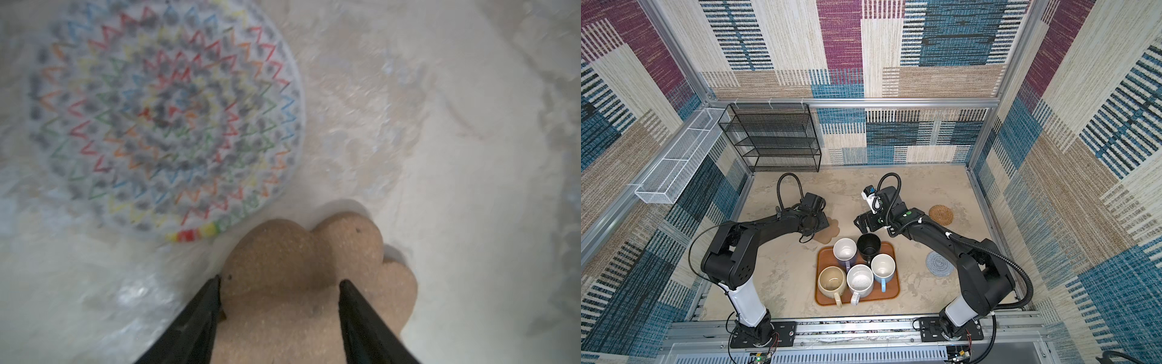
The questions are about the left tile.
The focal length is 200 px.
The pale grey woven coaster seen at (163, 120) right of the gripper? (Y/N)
N
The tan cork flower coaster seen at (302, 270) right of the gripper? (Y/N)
Y
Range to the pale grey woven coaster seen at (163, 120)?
Estimated at 83 millimeters.
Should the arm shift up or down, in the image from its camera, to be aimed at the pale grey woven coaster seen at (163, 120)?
Up, toward the pale grey woven coaster seen at (163, 120).
